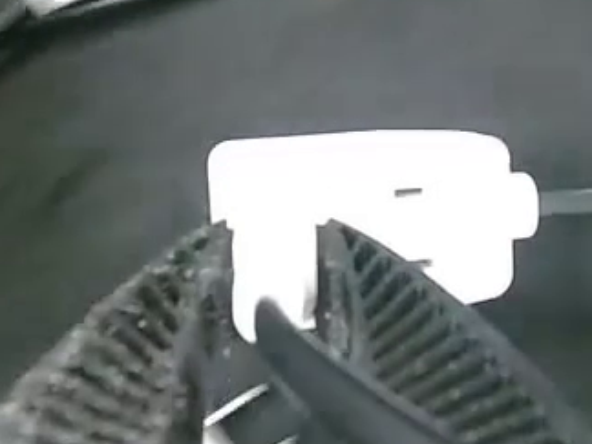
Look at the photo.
Query: What depth would a depth sensor at the camera report for the point at (240, 21)?
1) 19 centimetres
2) 10 centimetres
Result: 1) 19 centimetres
Query: Which is closer: the point at (518, 46), the white socket block at pixel (393, 212)?
1) the white socket block at pixel (393, 212)
2) the point at (518, 46)
Result: 1) the white socket block at pixel (393, 212)
Query: Compared with the point at (485, 273), is the point at (287, 0) farther from the camera?
1) No
2) Yes
Result: 2) Yes
Query: I need to know: is the point at (503, 410) over 5.6 centimetres from the camera?
1) No
2) Yes
Result: 2) Yes
Query: How far is the point at (516, 366) from where the picture was taken?
1) 10 centimetres
2) 15 centimetres
Result: 1) 10 centimetres
Query: Could you tell me how far apart the white socket block at pixel (393, 212) and the point at (125, 324) really are?
1) 12 centimetres
2) 52 centimetres
3) 6 centimetres
4) 25 centimetres
Result: 3) 6 centimetres
Query: Find the distance between the point at (125, 324) and the camera.
1) 6 centimetres
2) 4 centimetres
3) 11 centimetres
Result: 3) 11 centimetres
